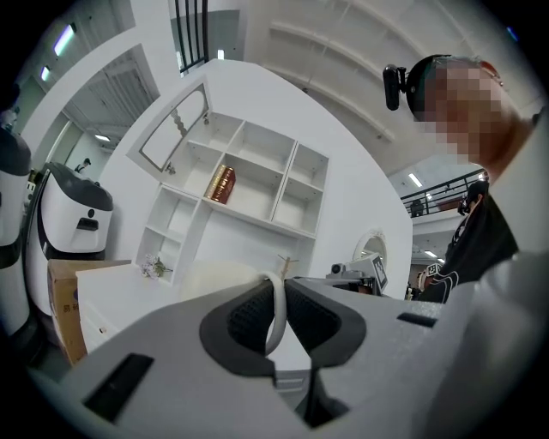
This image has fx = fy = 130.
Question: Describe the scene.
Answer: A wide fisheye view shows a large indoor space with a white shelving unit against a white wall. A dark gripper is in the foreground, a person wearing a head-mounted device is on the right, and white and black machines stand on the left.

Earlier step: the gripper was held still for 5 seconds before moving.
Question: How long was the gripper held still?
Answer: 5 seconds

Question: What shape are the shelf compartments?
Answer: The shelf compartments are rectangular.

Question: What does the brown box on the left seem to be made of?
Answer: It seems to be made of cardboard.

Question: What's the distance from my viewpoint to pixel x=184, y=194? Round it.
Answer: About 0.62m.

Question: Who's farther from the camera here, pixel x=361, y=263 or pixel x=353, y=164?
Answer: I'd go with pixel x=353, y=164.

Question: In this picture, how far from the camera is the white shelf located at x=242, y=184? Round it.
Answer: Its depth is about 0.94m.

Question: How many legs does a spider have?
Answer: A spider has eight legs.

